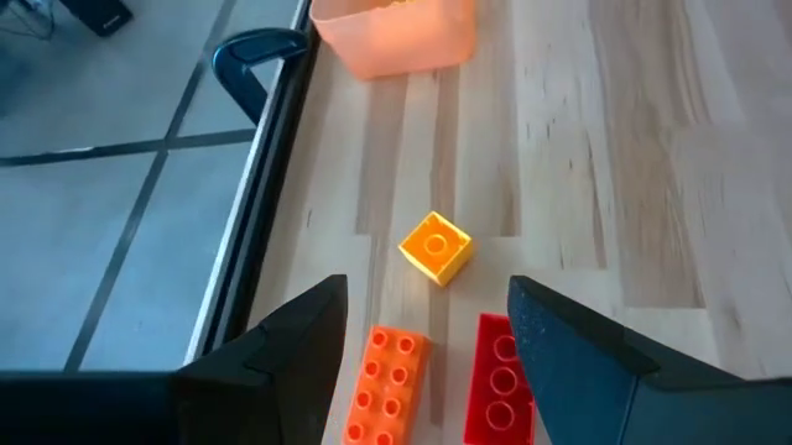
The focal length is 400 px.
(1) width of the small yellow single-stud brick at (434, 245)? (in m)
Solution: approx. 0.037 m
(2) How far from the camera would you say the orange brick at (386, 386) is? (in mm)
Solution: approx. 213 mm
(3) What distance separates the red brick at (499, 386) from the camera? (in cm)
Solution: approx. 19.9 cm
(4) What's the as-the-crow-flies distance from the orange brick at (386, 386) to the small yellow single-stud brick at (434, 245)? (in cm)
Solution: approx. 8.4 cm
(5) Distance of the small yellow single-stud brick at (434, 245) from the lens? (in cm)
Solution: approx. 24.2 cm
